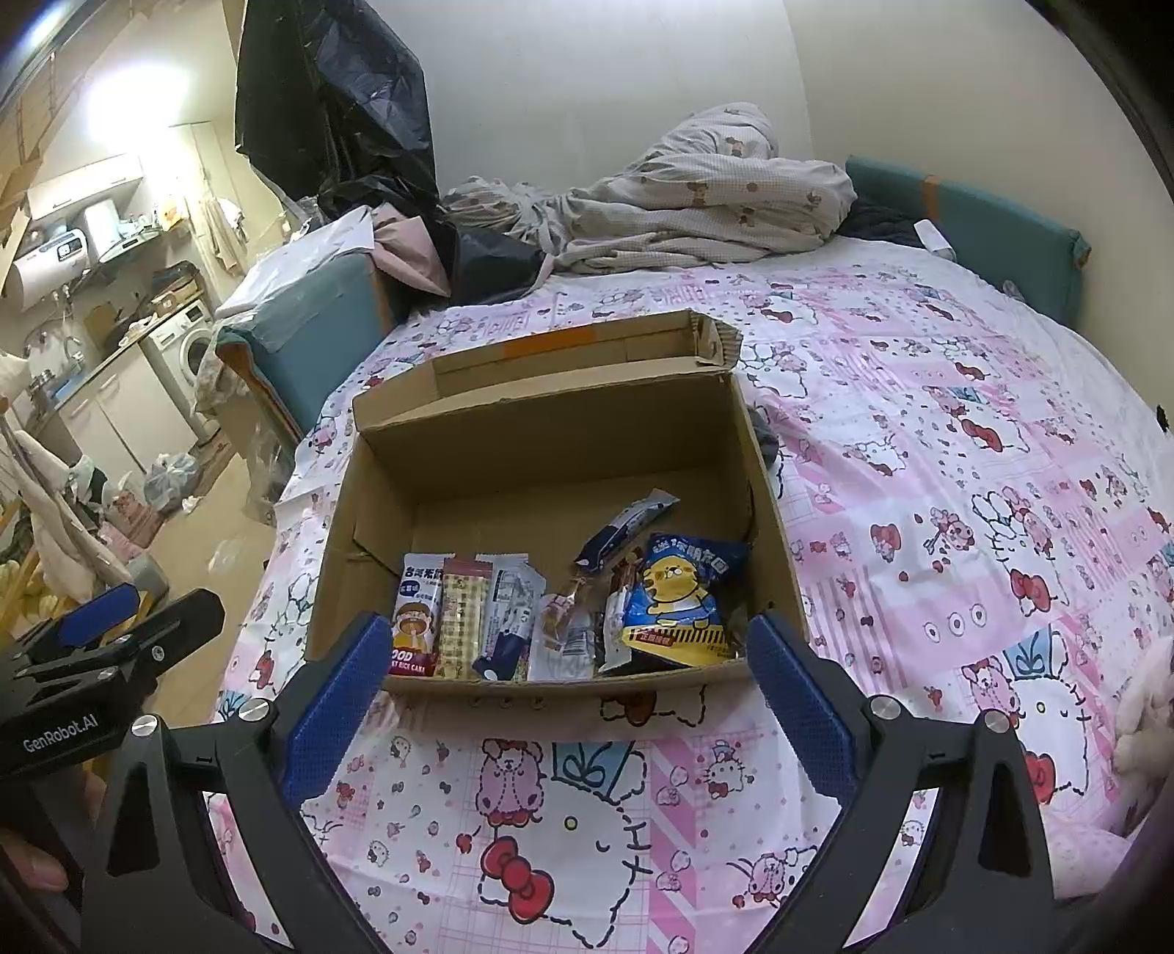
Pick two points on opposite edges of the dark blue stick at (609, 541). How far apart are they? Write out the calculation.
True size: about 9.0 cm
Edges: (577, 571), (665, 492)
Apparent size = sqrt((665 - 577)^2 + (571 - 492)^2) = 118 px
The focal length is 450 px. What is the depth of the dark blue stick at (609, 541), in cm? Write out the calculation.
Distance from the camera = focal length * true size / apparent size = 450 * 9.0 / 118 = 34.3 cm
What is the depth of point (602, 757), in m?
0.245
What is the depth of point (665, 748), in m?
0.241
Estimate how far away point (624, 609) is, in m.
0.273
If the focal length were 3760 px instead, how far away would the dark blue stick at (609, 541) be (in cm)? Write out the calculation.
Distance from the camera = focal length * true size / apparent size = 3760 * 9.0 / 118 = 286.8 cm
